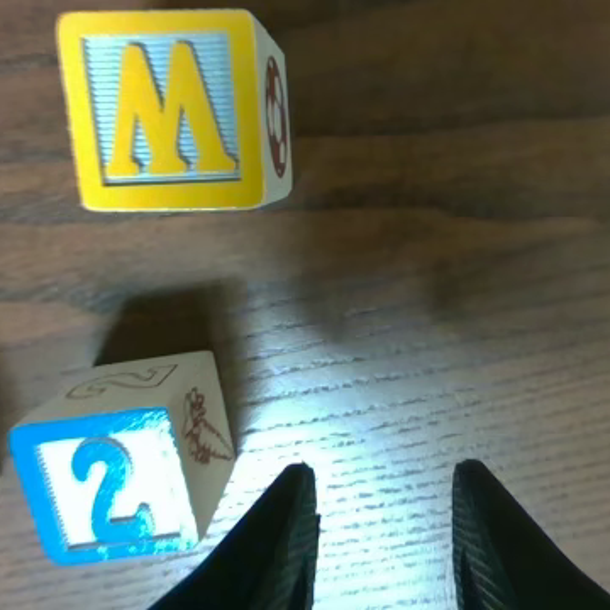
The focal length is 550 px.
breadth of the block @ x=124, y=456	41 mm.
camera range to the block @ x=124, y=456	99 mm.
